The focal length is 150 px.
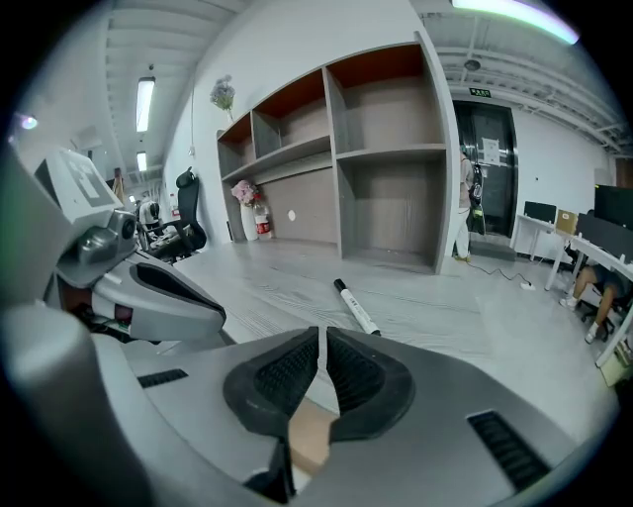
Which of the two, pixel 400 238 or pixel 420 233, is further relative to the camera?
pixel 400 238

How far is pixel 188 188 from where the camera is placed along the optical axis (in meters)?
1.186

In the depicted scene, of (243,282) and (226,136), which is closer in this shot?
(243,282)

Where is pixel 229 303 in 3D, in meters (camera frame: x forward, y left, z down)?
(0.267, 0.179, 0.099)

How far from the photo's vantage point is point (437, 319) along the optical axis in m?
0.180

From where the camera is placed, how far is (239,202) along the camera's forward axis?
0.693 meters

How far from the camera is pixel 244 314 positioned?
0.777 feet

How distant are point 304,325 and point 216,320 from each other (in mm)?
131

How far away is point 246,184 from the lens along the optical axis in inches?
25.39

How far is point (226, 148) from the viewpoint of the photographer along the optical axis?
0.605 metres

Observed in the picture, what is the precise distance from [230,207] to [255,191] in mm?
159

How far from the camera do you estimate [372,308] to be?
0.228 meters

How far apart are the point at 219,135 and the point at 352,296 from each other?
926mm

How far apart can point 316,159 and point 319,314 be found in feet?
1.614

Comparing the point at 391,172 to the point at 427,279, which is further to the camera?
the point at 391,172

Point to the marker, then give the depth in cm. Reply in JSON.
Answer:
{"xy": [355, 307], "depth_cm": 21.8}

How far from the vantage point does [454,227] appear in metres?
0.347

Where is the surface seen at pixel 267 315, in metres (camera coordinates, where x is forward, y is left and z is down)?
(0.234, 0.086, 0.102)
